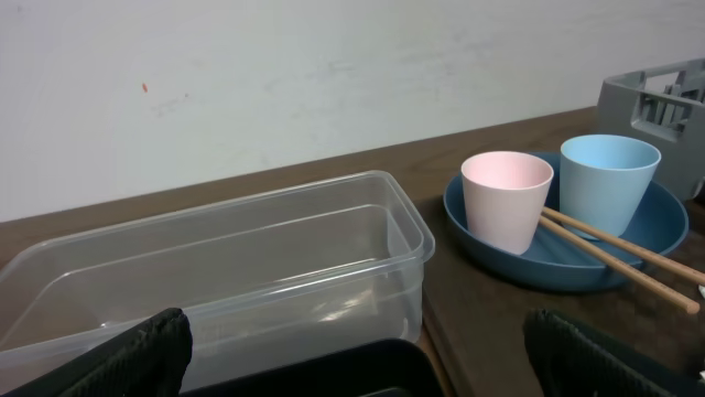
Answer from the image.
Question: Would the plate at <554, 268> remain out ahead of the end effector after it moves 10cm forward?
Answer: Yes.

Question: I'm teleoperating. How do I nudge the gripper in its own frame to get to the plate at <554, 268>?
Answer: The gripper should go 15.3cm to the right, 9.5cm down and 15.0cm forward.

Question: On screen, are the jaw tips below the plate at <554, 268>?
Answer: Yes.

